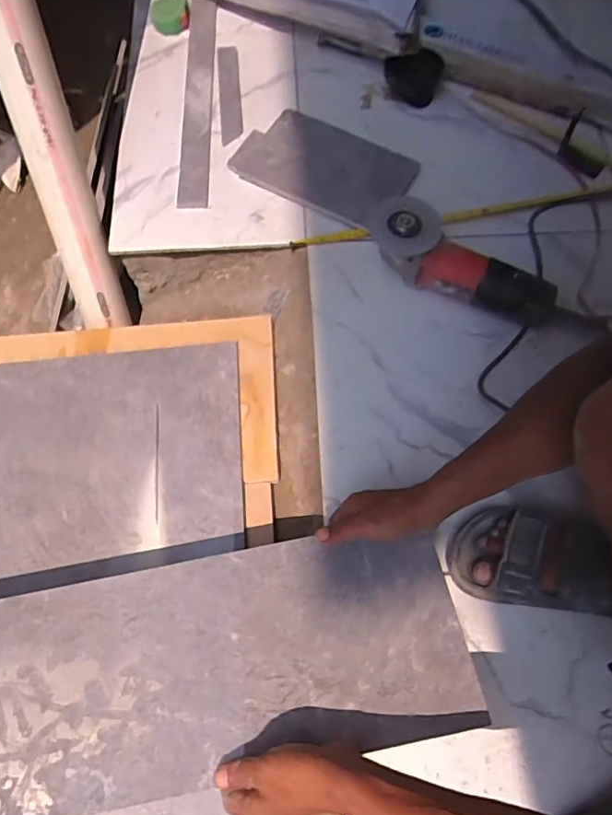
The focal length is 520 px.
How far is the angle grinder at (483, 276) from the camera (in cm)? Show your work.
Edges: (391, 198), (594, 328)
Actual size ≈ 33.1 cm
Apparent size = sqrt((594 - 391)^2 + (328 - 198)^2) = 241 px
Depth = focal length * actual size / apparent size = 520 * 33.1 / 241 = 71.4 cm
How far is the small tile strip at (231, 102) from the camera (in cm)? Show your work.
Edges: (226, 46), (233, 141)
Actual size ≈ 16.7 cm
Apparent size = sqrt((233 - 226)^2 + (141 - 46)^2) = 95 px
Depth = focal length * actual size / apparent size = 520 * 16.7 / 95 = 91.4 cm
